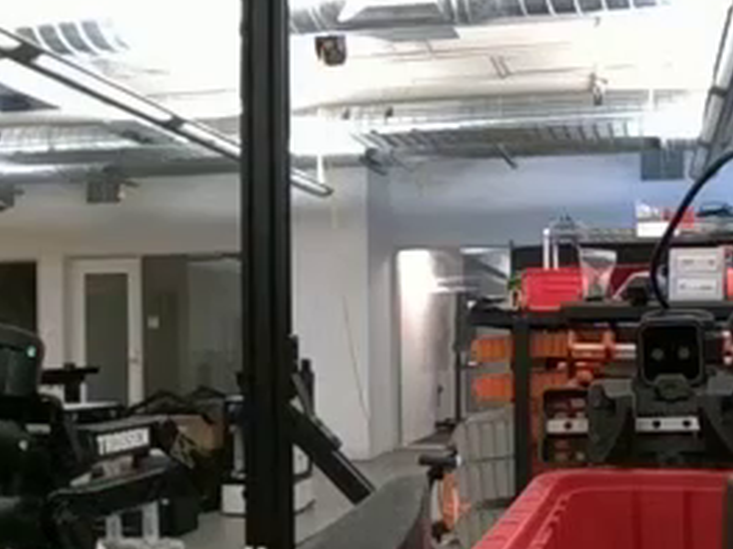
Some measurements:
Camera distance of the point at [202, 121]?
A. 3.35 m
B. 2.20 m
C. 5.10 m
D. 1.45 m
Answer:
C. 5.10 m
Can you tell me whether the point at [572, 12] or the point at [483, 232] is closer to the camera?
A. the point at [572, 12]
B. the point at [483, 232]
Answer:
A. the point at [572, 12]
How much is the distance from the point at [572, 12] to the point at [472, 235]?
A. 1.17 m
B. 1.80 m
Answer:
B. 1.80 m
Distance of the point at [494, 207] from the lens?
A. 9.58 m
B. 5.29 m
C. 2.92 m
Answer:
B. 5.29 m
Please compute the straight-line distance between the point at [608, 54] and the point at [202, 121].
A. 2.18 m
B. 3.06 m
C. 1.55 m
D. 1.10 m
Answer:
A. 2.18 m
